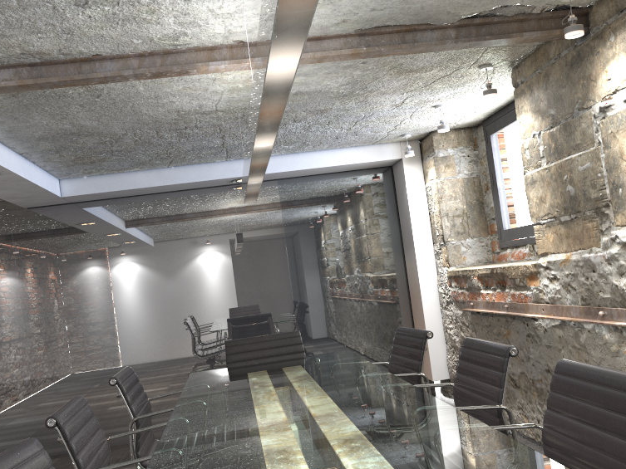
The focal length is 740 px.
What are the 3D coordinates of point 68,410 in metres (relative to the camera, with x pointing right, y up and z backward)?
(-0.82, -0.59, -2.46)

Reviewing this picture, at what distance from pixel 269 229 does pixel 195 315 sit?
3.11ft

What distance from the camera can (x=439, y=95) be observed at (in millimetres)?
4505

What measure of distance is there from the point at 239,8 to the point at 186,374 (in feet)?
13.1

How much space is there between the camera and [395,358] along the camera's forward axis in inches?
149

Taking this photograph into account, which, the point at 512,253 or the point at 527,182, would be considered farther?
the point at 512,253

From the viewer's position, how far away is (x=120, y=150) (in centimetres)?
490

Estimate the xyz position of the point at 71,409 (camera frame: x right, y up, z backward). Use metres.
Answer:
(-0.82, -0.59, -2.49)

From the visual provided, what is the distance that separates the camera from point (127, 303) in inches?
239

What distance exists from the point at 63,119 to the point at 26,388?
2905 millimetres

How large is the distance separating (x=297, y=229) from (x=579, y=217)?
10.1 feet

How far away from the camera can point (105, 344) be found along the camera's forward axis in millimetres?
6016

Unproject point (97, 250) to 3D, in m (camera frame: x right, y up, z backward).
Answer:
(-1.77, -0.13, -6.06)

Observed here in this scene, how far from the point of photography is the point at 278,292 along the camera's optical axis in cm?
620

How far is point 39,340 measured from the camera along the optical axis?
5.96m

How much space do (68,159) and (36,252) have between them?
54.0 inches

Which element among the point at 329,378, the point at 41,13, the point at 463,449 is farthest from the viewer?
the point at 329,378

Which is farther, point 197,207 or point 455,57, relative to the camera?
point 197,207

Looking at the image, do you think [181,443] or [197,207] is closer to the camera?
[181,443]

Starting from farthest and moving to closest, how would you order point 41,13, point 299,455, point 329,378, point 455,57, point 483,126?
1. point 483,126
2. point 455,57
3. point 329,378
4. point 41,13
5. point 299,455

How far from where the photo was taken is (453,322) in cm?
563

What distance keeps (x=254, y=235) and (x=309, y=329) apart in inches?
36.3

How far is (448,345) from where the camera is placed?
5.84 metres
